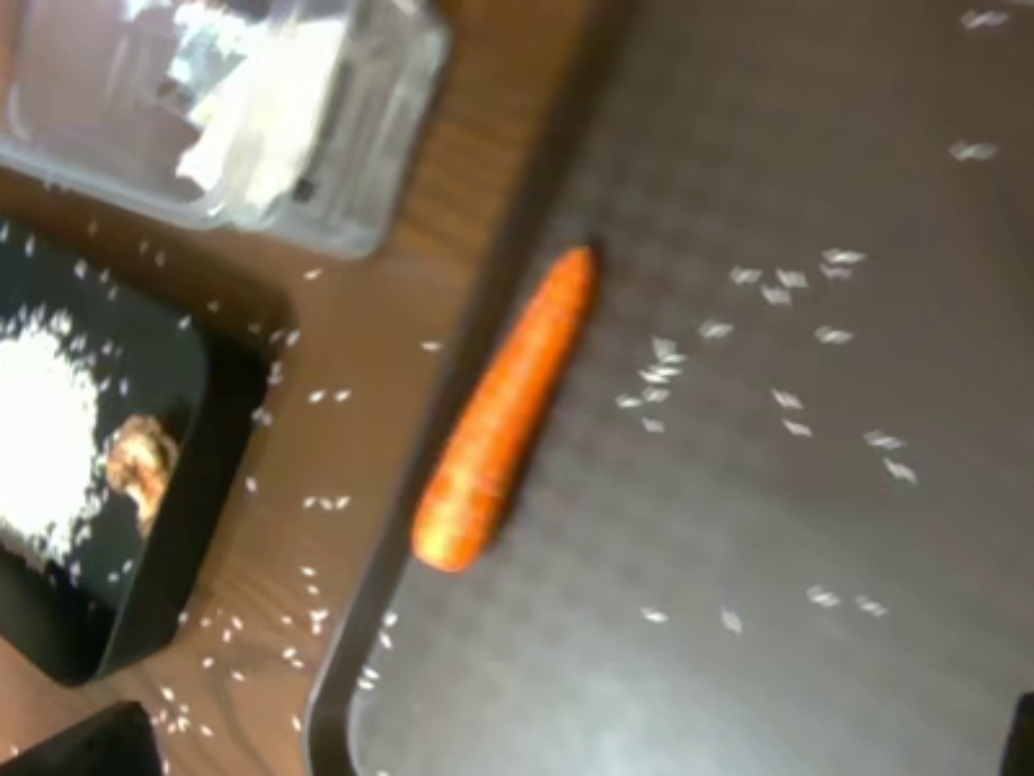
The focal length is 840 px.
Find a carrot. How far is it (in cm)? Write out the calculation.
Pixel: (461, 513)
Edge pixels: (436, 568), (572, 249)
Apparent span = √((572 − 436)² + (568 − 249)²) = 347 px
Physical span ≈ 13.4 cm
Distance = focal length × physical span / apparent span = 840 × 13.4 / 347 = 32.4 cm
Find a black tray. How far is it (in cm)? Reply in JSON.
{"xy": [86, 622], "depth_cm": 43.5}
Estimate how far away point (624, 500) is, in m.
0.324
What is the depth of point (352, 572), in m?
0.377
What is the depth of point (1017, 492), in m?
0.270
